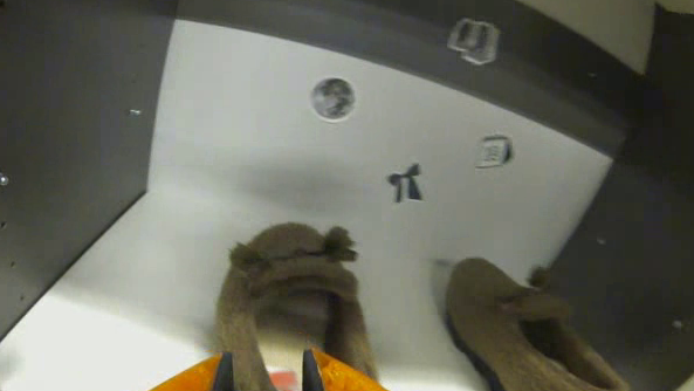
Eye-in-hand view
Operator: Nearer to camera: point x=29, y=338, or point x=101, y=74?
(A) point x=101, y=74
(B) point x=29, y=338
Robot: B
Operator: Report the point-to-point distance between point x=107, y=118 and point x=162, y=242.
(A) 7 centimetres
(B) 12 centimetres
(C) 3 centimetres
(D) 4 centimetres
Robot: B
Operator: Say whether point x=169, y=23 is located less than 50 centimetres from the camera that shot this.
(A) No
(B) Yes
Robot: B
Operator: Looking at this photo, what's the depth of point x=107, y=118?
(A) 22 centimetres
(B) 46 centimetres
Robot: A
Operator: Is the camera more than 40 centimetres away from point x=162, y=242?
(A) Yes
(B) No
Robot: B
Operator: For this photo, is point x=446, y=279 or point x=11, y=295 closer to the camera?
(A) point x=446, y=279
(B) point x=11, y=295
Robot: B
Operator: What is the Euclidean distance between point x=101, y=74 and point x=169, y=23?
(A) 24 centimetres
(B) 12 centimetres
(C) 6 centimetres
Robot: B
